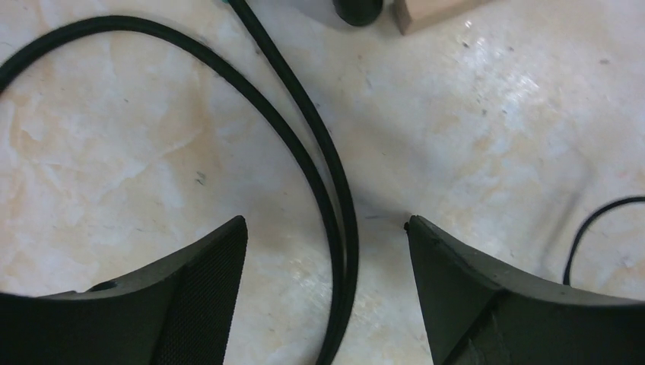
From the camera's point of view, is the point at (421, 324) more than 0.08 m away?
Yes
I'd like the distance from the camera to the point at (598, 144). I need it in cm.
13.6 cm
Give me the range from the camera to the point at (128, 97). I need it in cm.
15.4 cm
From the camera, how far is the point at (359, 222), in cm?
15.4 cm
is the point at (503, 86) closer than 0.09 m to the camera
No
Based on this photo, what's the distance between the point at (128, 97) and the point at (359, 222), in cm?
12.4 cm
